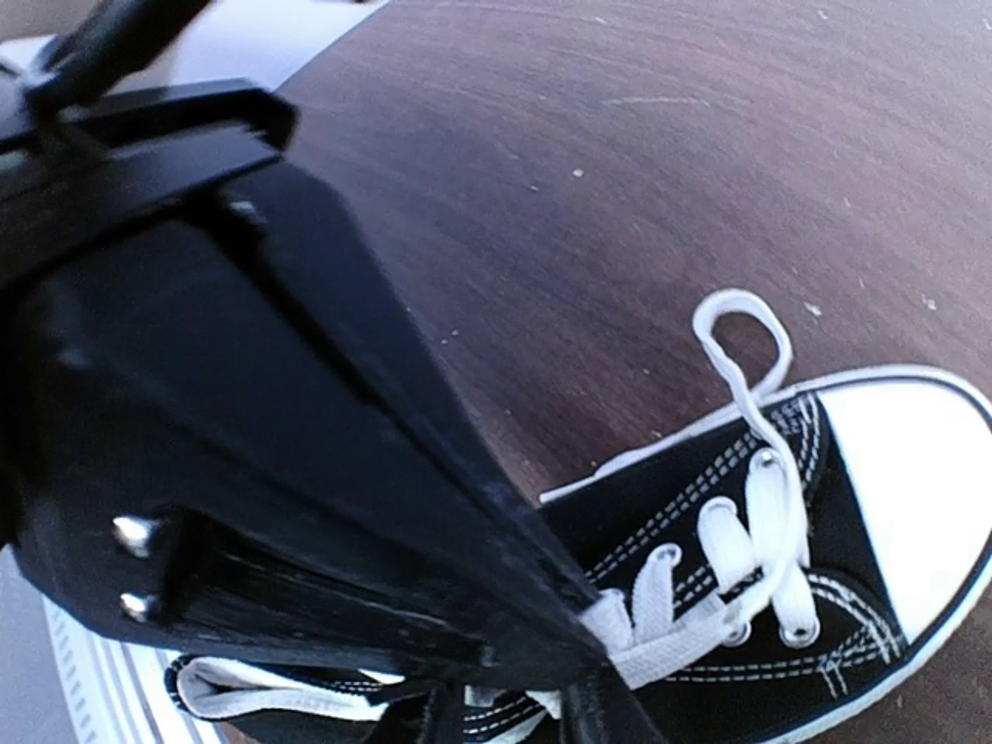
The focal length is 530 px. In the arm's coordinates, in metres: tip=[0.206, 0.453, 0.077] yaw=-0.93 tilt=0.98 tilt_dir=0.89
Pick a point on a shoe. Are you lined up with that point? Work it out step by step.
Shoe: at (783, 557)
Spot straight below the gripper: (512, 650)
Gap right in the picture ≈ 0.055 m
Gap up in the picture ≈ 0.014 m
Picture right, in the arm's axes = (cos(yaw), sin(yaw)) = (cos(-0.93), sin(-0.93)) = (0.598, -0.802)
Picture up, in the arm's axes = (-sin(yaw), cos(yaw)) = (0.802, 0.598)
Move = gap right * picture right + gap up * picture up = 0.055 * (0.598, -0.802) + 0.014 * (0.802, 0.598) = (0.044, -0.036) m
Goal = tip + move = (0.206, 0.453) + (0.044, -0.036) = (0.250, 0.417) m
Distance to move = sqrt(0.044^2 + (-0.036)^2) = 0.057 m
Lined up (within 0.02 m)? 0.057 >= 0.02, so no
